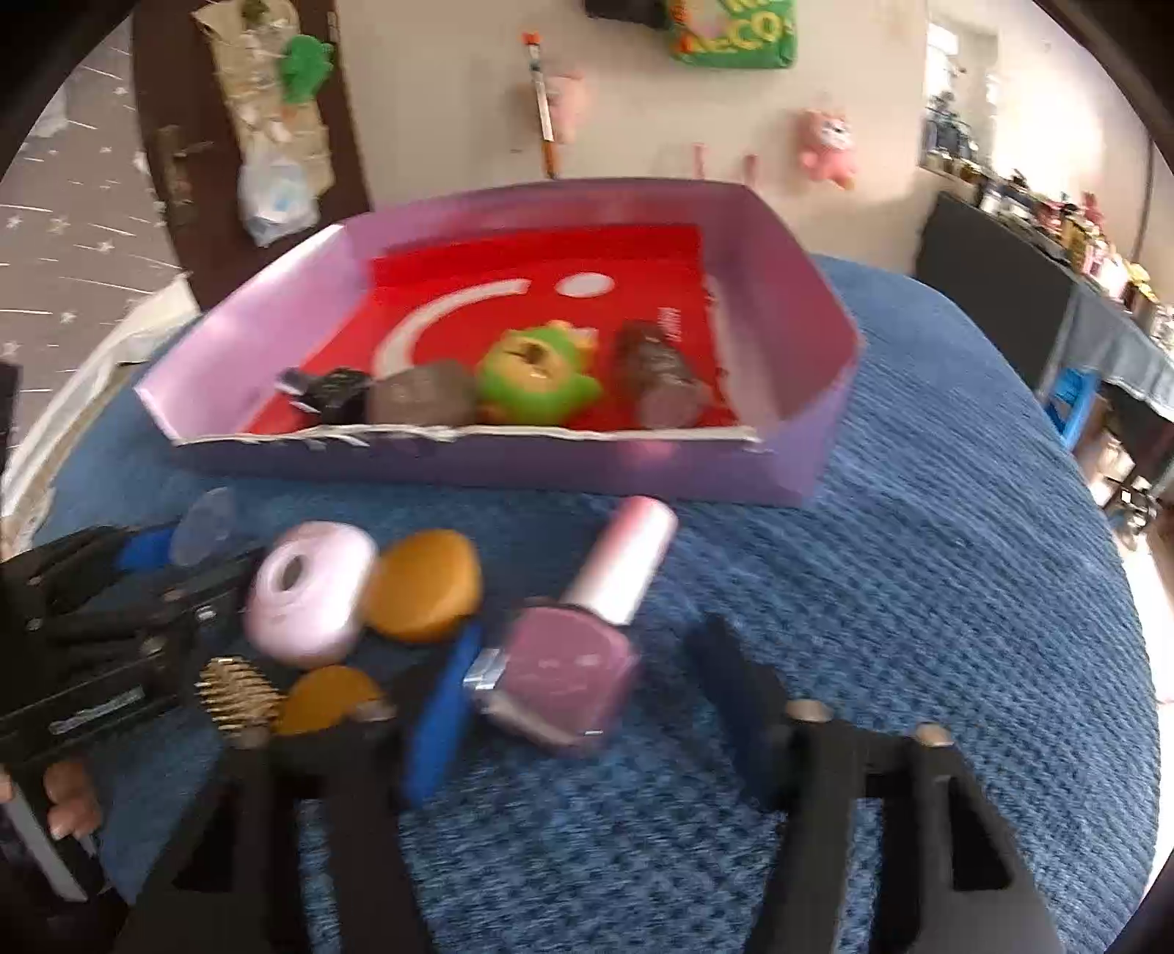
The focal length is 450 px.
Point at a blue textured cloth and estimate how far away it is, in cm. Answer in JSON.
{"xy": [947, 581], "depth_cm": 12.2}
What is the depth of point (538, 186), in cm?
25.0
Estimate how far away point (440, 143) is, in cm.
98.6
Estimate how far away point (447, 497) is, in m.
0.16
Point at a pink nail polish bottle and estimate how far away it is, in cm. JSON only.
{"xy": [560, 674], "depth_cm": 10.2}
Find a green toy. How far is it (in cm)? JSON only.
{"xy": [532, 379], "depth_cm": 15.8}
